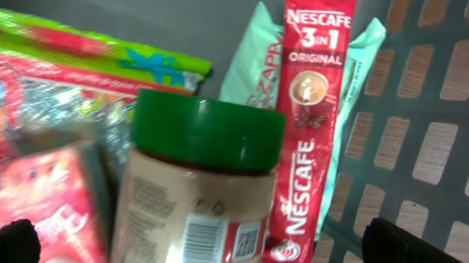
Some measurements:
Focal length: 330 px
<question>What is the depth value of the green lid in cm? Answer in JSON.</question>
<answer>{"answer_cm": 11.8}</answer>
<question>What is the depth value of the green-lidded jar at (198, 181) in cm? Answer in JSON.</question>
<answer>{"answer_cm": 11.7}</answer>
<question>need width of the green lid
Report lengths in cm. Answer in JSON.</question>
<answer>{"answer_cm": 2.4}</answer>
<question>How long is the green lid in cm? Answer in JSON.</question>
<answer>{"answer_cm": 6.1}</answer>
